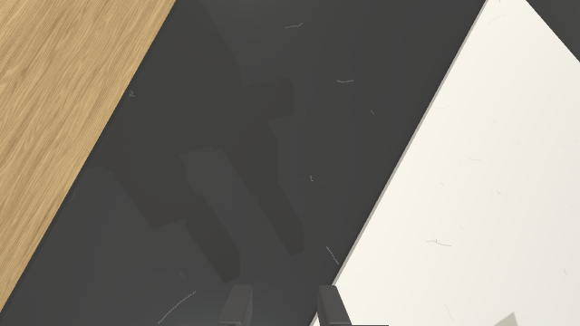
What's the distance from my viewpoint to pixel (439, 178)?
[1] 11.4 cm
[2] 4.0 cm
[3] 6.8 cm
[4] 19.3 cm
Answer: [4]
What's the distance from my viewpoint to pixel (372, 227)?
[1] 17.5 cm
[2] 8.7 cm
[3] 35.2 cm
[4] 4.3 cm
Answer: [1]
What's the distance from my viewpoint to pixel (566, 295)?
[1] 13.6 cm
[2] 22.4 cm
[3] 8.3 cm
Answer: [2]
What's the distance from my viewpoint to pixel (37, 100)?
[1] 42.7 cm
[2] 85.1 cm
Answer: [2]
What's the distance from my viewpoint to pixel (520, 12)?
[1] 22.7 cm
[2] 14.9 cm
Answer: [1]
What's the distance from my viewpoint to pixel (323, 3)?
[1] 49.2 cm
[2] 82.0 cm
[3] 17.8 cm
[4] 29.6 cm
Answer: [3]
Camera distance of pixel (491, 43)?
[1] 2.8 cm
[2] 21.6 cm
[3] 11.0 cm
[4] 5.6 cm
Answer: [2]
